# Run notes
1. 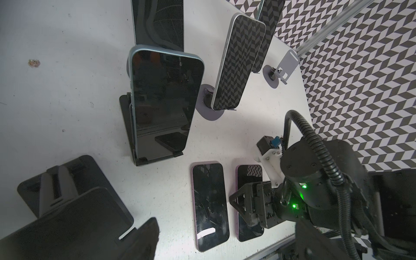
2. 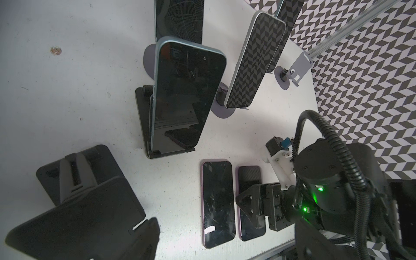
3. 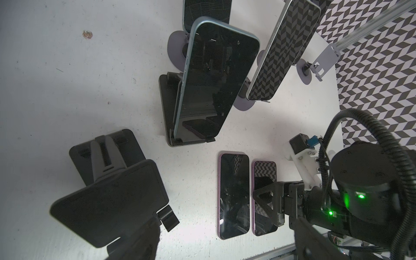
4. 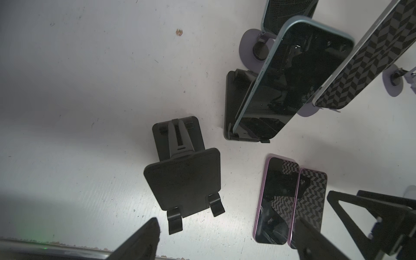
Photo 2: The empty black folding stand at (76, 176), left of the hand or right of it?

left

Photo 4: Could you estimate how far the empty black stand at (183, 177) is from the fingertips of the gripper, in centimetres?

6.6

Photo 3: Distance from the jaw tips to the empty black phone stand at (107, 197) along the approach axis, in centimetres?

2.4

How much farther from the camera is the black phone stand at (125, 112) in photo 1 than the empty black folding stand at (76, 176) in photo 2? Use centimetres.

8.8

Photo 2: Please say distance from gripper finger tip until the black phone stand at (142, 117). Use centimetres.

21.8

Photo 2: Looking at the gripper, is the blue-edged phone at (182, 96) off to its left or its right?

left

